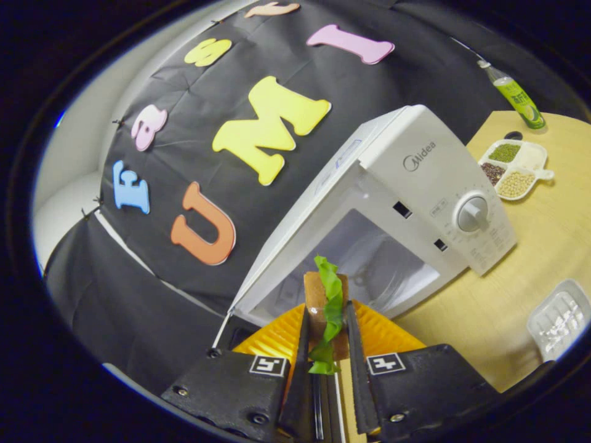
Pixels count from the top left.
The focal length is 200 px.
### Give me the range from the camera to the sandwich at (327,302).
About 126 mm from the camera.

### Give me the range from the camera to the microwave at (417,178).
About 130 mm from the camera.

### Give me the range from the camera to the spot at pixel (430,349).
About 52 mm from the camera.

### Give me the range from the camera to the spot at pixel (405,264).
About 292 mm from the camera.

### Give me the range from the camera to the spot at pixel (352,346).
About 76 mm from the camera.

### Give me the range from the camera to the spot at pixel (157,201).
About 712 mm from the camera.

